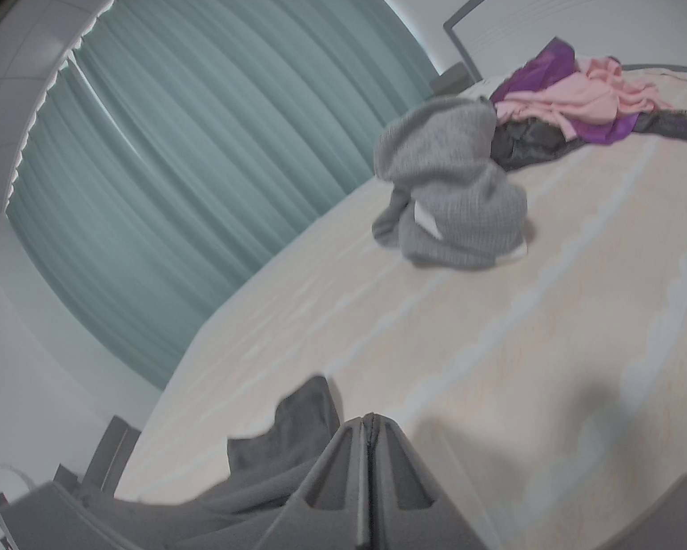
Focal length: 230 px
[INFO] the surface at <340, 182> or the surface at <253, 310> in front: surface at <253, 310>
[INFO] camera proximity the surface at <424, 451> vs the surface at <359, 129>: surface at <424, 451>
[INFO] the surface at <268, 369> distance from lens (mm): 262
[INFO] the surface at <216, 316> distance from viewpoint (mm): 1039
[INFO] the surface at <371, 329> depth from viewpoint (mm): 191
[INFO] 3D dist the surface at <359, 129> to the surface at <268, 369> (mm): 1355
